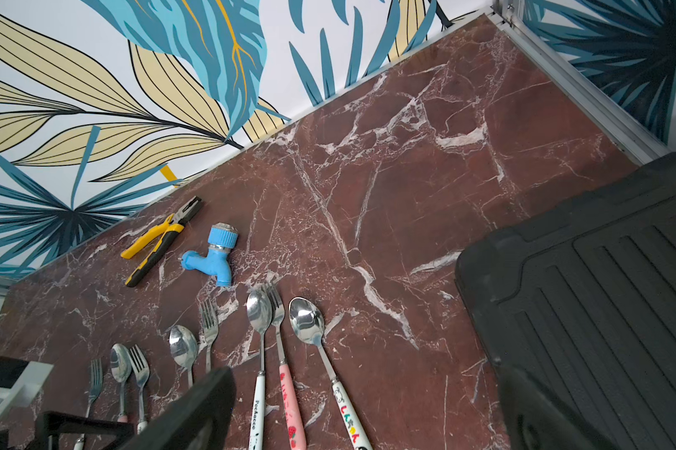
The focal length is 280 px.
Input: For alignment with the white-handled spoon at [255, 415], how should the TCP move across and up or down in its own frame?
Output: left: 0.122 m; down: 0.229 m
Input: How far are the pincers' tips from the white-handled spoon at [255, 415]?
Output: 0.288 m
